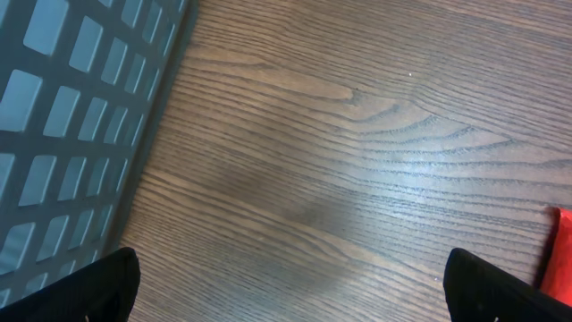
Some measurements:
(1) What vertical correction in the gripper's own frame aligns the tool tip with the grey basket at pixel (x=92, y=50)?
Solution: up: 58 mm
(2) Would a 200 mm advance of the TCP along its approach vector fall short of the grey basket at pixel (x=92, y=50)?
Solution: no
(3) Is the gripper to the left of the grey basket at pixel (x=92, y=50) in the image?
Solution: no
